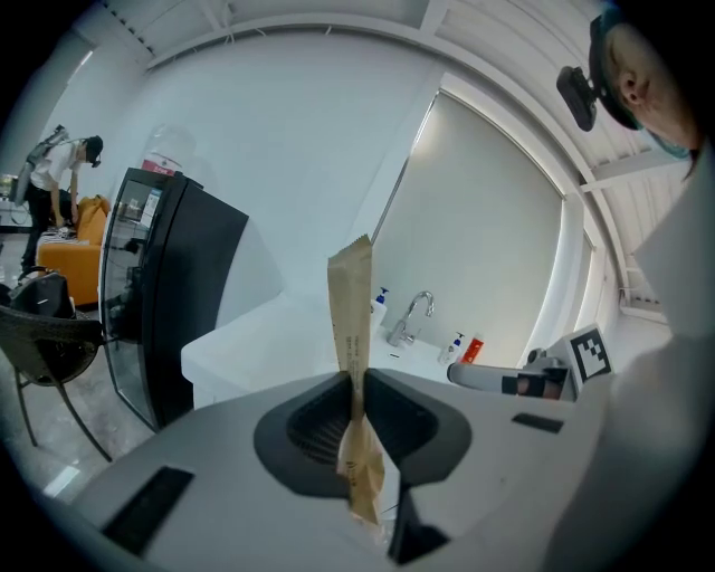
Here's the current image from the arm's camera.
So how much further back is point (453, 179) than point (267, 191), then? Estimated 0.237 m.
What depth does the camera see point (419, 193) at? About 0.851 m.
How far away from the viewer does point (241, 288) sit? Somewhere near 0.655 m.
